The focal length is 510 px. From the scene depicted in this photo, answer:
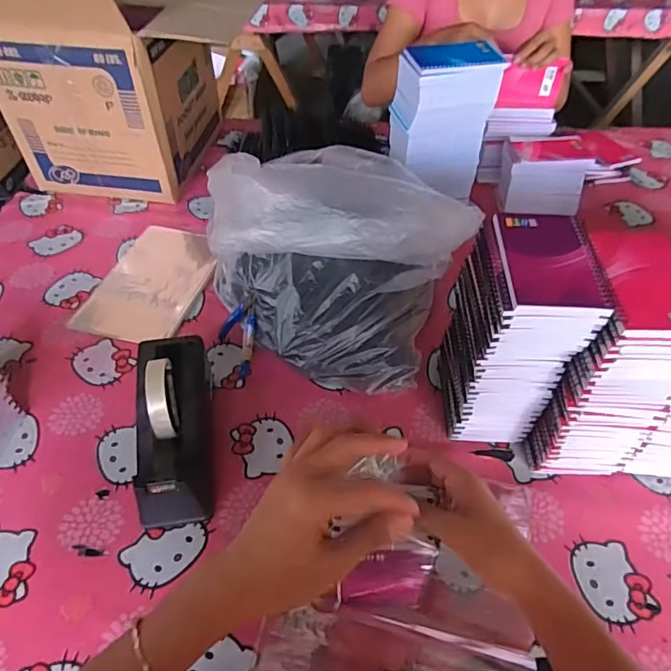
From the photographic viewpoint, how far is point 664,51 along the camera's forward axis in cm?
212.0

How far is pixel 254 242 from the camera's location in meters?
0.63

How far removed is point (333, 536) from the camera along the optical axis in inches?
13.10

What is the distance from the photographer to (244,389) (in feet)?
2.27

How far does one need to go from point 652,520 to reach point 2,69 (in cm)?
116.7

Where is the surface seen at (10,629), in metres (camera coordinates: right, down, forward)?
(-0.321, 0.291, 0.500)

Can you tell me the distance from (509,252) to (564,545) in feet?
1.10

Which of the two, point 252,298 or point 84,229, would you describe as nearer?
point 252,298

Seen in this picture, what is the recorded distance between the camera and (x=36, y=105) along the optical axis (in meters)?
0.89

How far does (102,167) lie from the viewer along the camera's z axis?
0.96m

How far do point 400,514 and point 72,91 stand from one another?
2.942ft

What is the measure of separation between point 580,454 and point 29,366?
2.420 feet

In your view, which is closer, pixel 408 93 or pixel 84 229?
pixel 408 93

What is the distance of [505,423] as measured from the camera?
2.042ft

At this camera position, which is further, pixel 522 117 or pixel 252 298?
pixel 522 117

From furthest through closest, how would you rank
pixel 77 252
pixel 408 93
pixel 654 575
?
pixel 77 252 → pixel 408 93 → pixel 654 575

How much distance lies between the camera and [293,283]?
650 millimetres

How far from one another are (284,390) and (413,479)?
265 mm

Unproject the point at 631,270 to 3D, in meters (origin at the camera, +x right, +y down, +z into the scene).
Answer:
(0.272, -0.060, 0.465)

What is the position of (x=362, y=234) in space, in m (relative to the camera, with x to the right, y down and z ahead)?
(0.033, -0.121, 0.602)

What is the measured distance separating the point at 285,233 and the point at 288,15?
5.727ft

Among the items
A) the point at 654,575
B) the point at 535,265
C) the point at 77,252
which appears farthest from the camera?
the point at 77,252

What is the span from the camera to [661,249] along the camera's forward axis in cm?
48.5
